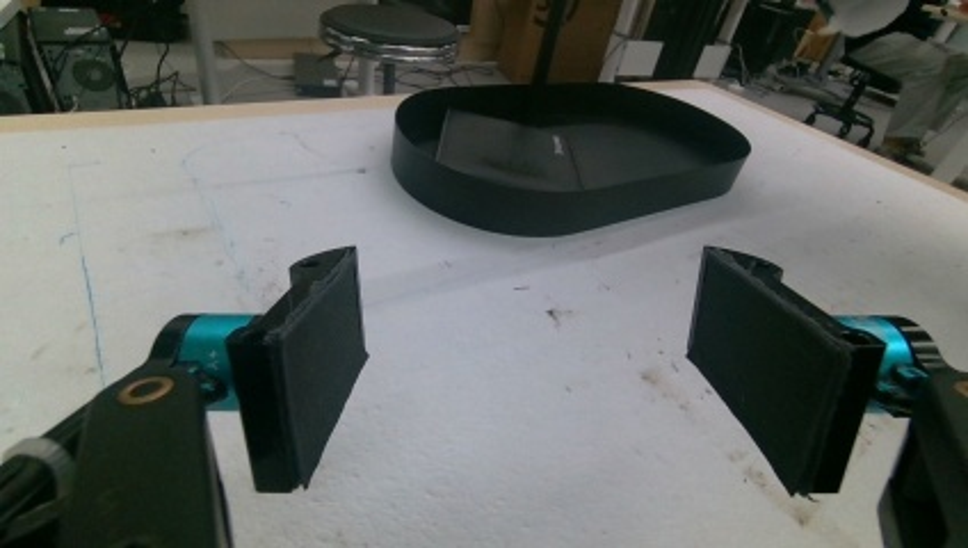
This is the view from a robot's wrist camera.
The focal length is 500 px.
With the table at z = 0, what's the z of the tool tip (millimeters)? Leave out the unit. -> 77
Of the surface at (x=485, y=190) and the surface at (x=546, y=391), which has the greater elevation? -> surface at (x=485, y=190)
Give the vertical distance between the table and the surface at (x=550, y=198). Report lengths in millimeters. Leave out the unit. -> 26
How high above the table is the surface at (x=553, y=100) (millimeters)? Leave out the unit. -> 21
